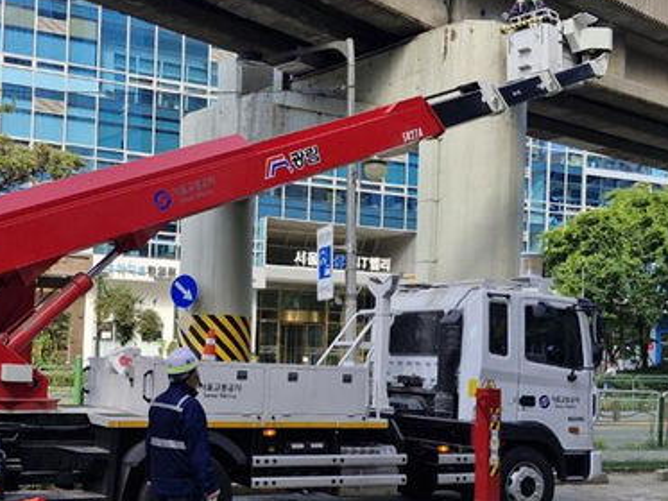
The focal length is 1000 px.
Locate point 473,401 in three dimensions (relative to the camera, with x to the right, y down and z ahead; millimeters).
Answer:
(1549, 1683, 11066)

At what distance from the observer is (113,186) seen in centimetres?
938

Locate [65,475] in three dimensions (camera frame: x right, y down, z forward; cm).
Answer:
(-242, 203, 886)

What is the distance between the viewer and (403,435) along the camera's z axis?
1136cm

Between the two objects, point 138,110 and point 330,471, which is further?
point 138,110

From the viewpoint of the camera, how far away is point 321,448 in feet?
33.0

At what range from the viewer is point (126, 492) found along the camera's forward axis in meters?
9.06

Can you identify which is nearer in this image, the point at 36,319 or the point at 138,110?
the point at 36,319

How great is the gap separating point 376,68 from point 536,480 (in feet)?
28.0

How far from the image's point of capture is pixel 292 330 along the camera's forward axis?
50007mm

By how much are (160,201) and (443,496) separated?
6.15 meters

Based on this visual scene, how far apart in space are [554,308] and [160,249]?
40.4m

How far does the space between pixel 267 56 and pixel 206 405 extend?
1048cm

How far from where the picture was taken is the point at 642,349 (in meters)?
44.7

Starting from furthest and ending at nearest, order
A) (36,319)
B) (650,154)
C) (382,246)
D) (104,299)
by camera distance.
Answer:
(382,246) → (104,299) → (650,154) → (36,319)

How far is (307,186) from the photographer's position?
49870 millimetres

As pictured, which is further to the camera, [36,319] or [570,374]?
[570,374]

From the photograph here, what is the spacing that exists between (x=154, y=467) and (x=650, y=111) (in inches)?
680

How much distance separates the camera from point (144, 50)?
50.6 meters

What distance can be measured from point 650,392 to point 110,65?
122 feet

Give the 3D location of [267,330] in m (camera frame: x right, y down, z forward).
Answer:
(-3.31, 3.98, 49.47)

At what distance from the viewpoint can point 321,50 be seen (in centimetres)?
1781

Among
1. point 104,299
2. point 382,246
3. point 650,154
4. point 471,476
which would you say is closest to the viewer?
point 471,476
